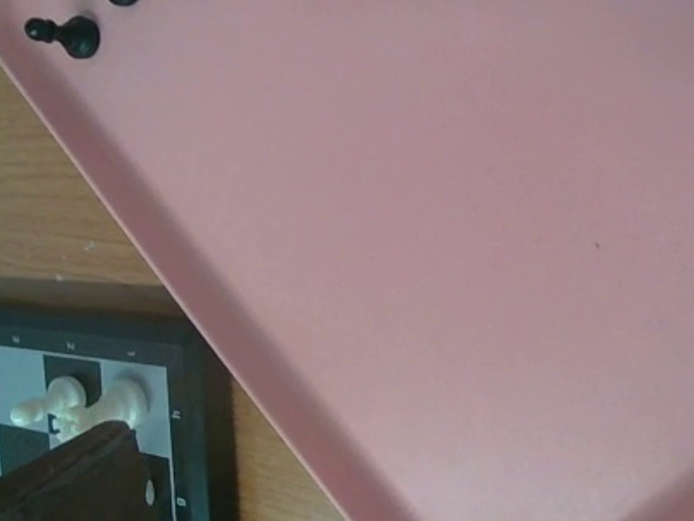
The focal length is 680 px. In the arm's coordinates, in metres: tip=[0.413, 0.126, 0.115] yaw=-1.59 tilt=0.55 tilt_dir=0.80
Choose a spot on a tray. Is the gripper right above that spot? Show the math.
Tray: at (559, 165)
Spot straight below the gripper: (581, 329)
Gap right in the picture ≈ -0.007 m
Gap up in the picture ≈ 0.045 m
Picture right, in the arm's axes = (cos(yaw), sin(yaw)) = (cos(-1.59), sin(-1.59)) = (-0.019, -1.000)
Picture up, in the arm's axes = (-sin(yaw), cos(yaw)) = (1.000, -0.019)
Move = gap right × picture right + gap up × picture up = -0.007 × (-0.019, -1.000) + 0.045 × (1.000, -0.019) = (0.045, 0.006) m
New position = tip + move = (0.413, 0.126) + (0.045, 0.006) = (0.458, 0.132) m
Distance to move = √(0.045² + 0.006²) = 0.045 m
Lined up (within 0.02 m)? 0.045 ≥ 0.02, so no
